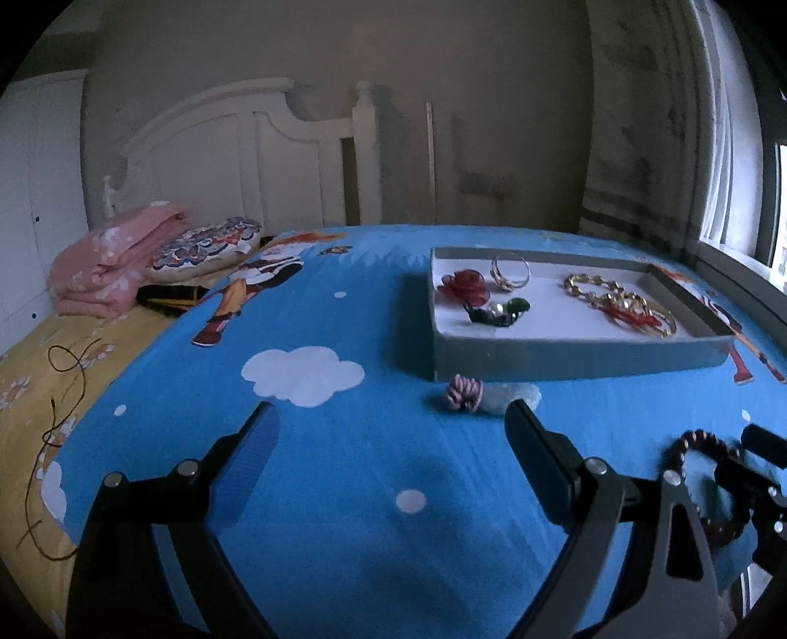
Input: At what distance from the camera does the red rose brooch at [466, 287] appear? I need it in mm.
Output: That's 251 millimeters.
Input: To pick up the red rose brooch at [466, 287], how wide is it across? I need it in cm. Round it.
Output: roughly 4 centimeters
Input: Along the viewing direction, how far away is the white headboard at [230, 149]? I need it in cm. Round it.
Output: Close to 88 centimeters.
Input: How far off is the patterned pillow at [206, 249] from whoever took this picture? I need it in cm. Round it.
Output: 64 centimeters or so.
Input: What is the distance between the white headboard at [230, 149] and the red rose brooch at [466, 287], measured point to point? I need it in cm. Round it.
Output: 110 centimeters or so.
